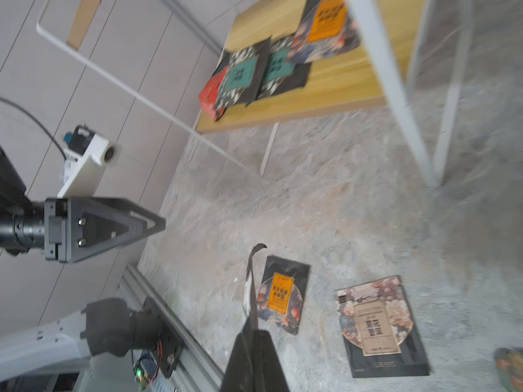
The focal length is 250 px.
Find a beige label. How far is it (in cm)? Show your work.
Location: (375, 329)
Endpoints: (358, 333), (390, 325)
Apparent size = √((390 - 358)² + (333 - 325)²) = 33 px
Physical size ≈ 3.6 cm
Distance = focal length · physical size / apparent size = 250 · 3.6 / 33 = 27.3 cm
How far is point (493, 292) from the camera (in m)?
0.23
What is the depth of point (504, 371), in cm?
20.5
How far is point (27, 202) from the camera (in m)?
0.31
